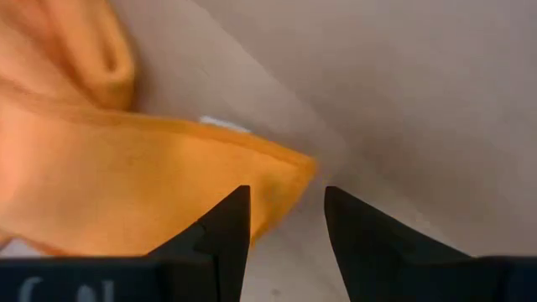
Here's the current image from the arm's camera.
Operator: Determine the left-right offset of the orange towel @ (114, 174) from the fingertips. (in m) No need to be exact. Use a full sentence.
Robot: Taken left-right from the claw, the orange towel @ (114, 174) is located 0.09m left.
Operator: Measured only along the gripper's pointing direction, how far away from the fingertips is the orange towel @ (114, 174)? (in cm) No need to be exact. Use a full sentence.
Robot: The fingertips would come level with the orange towel @ (114, 174) after a forward move of 2cm.
